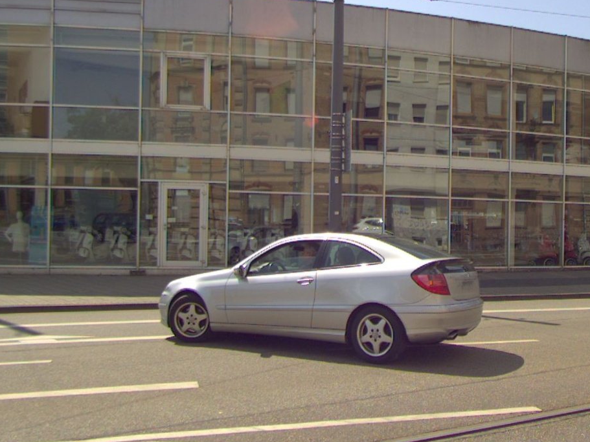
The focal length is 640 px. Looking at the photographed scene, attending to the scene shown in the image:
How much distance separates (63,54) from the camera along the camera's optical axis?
20.8 meters

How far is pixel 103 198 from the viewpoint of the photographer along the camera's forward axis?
112 ft

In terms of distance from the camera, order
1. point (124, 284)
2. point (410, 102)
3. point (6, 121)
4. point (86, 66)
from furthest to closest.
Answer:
point (410, 102), point (86, 66), point (6, 121), point (124, 284)

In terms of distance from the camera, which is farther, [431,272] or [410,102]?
[410,102]

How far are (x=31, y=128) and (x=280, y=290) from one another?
451 inches

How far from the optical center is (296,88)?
1812cm

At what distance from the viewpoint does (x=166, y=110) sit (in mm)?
16820

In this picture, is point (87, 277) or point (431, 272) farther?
point (87, 277)

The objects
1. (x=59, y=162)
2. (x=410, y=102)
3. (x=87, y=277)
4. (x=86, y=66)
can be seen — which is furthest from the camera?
(x=410, y=102)

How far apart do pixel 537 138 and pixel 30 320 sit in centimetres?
1698

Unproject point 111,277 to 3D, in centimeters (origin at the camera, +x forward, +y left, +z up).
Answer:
(1434, 397, -117)

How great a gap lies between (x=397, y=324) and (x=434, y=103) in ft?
66.2

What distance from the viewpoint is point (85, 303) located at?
37.9 feet

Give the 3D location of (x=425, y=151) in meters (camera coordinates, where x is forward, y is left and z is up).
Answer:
(17.86, -3.74, 1.89)

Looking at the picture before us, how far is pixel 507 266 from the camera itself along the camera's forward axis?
17474mm

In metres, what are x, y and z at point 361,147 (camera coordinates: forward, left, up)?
(17.42, -1.86, 1.96)

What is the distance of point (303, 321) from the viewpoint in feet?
24.6

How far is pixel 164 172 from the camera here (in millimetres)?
16772

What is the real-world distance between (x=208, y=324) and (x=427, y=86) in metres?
17.4

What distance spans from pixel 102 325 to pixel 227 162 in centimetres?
977

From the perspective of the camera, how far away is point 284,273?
24.7ft

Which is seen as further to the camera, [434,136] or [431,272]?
[434,136]

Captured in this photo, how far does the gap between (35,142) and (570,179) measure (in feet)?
53.6
